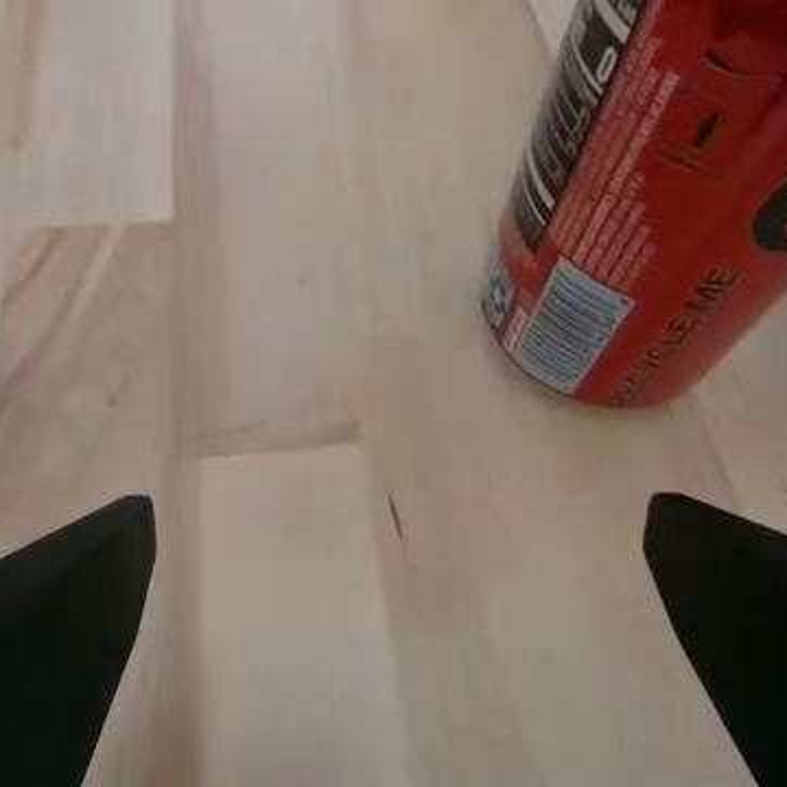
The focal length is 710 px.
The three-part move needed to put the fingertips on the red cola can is 52 mm to the right, 58 mm up and 25 mm forward.
